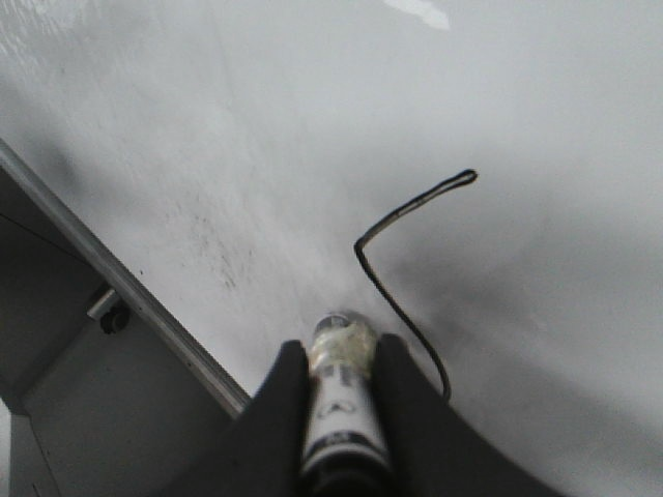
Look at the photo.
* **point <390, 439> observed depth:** 0.075m.
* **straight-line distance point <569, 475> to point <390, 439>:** 0.121m.
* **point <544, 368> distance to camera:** 0.157m.
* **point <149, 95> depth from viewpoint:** 0.251m.
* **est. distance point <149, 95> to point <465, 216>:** 0.174m.
